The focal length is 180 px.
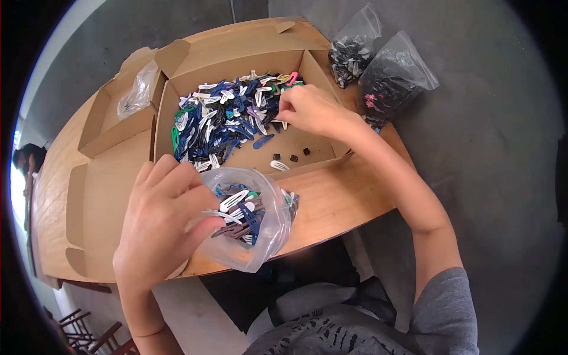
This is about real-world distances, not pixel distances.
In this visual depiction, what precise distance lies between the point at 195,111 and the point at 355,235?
0.806 metres

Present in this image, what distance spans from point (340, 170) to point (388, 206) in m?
0.121

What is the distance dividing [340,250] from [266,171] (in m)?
0.271

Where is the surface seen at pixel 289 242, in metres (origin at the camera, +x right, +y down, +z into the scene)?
(-0.004, 0.103, 0.290)

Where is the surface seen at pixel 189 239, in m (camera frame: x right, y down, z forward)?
(-0.089, 0.052, 0.135)

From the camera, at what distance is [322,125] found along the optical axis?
8.17 inches

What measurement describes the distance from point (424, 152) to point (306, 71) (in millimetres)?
325

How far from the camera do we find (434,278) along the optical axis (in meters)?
0.149

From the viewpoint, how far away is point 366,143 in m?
0.195

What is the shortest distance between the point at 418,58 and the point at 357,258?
0.782m

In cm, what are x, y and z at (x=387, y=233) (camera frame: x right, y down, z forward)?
(34.0, 18.9, 56.3)

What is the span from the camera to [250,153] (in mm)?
326

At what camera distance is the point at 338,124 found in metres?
0.200

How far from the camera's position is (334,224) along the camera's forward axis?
0.995 feet

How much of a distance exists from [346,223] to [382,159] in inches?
5.87

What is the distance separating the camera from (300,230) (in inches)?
11.66

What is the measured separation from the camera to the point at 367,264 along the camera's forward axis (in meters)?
0.736

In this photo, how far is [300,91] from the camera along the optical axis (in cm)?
21.7
